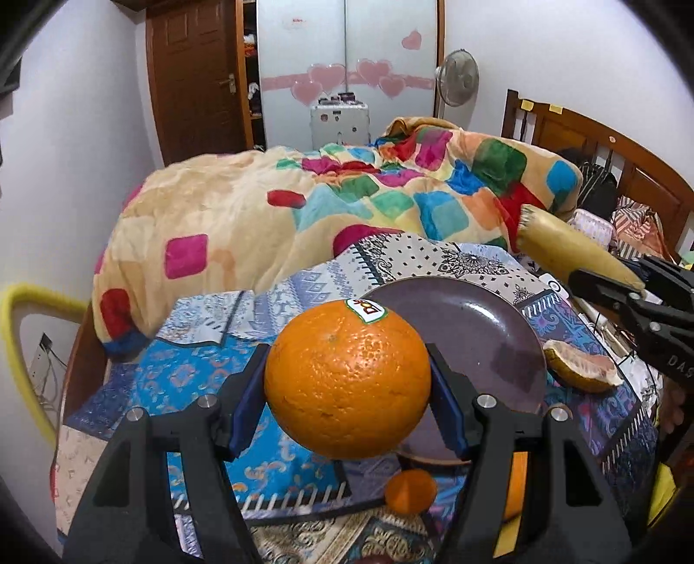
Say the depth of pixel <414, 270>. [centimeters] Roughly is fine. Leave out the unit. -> 37
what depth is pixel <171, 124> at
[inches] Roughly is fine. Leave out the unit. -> 68
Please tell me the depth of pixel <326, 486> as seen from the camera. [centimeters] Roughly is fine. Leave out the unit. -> 14
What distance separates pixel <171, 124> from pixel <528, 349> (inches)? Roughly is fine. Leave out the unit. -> 108
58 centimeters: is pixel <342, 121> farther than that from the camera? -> yep
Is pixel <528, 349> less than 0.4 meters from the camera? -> yep
